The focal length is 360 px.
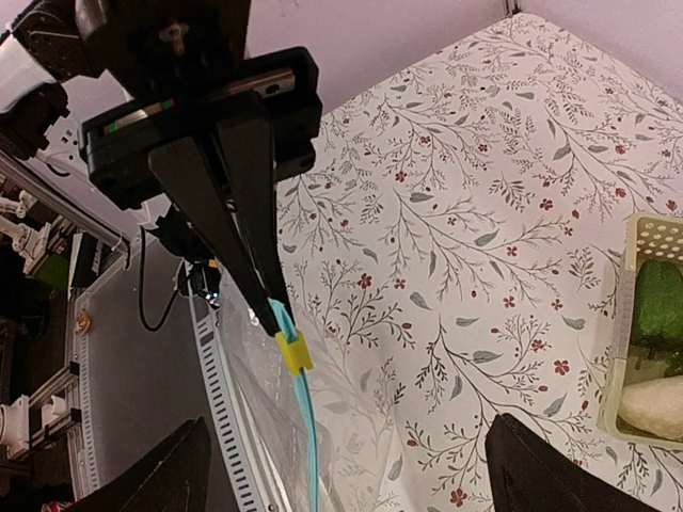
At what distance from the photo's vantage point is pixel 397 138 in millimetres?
549

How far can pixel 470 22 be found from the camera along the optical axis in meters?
0.643

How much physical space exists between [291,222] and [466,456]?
0.404 metres

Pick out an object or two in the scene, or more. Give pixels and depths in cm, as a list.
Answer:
- small yellow slider (290, 353): 12.0 cm

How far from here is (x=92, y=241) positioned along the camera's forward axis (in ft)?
2.565

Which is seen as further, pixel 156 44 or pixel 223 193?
pixel 223 193

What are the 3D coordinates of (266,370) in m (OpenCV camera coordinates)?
(-0.101, 0.153, 0.454)

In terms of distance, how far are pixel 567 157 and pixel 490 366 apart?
295mm

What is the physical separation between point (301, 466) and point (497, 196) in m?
0.409

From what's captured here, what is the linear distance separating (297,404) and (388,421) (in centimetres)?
11.7

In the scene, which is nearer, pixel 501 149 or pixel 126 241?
pixel 501 149

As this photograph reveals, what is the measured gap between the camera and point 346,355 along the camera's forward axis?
0.420 metres

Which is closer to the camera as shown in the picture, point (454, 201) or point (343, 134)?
point (454, 201)

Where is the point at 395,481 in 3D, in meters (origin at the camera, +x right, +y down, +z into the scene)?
(0.055, 0.239, 0.330)

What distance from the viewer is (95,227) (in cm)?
66.5

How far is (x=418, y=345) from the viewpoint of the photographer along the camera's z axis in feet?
1.287

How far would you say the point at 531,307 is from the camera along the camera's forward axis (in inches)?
14.04

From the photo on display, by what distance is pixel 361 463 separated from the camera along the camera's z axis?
35.3 cm
